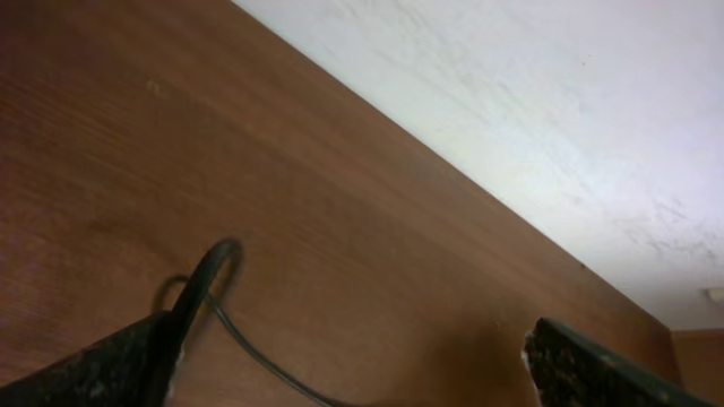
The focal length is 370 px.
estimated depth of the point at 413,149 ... 22 inches.
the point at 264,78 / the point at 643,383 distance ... 17 inches.
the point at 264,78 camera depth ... 17 inches.
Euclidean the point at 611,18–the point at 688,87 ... 5 inches.
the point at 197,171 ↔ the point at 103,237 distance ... 4 inches.
